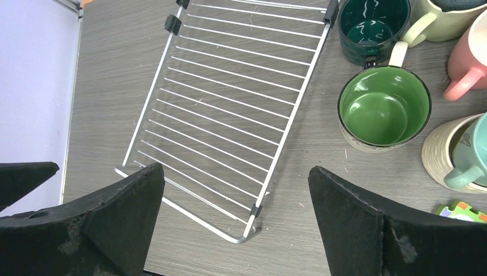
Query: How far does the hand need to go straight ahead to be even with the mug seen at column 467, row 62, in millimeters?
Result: 173
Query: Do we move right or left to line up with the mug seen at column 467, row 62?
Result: right
